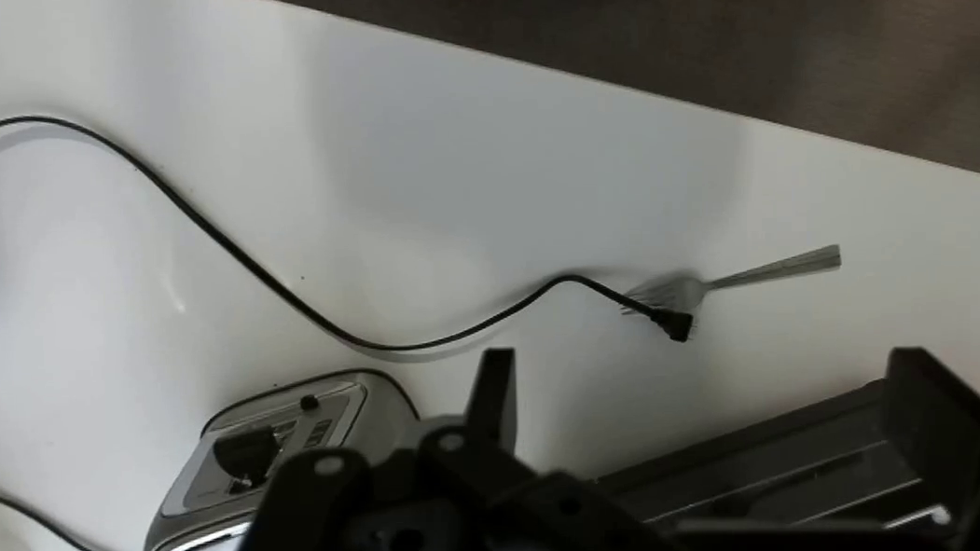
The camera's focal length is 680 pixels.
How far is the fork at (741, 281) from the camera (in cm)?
62.0
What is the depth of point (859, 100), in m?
1.42
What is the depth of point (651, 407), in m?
0.63
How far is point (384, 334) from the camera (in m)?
0.58
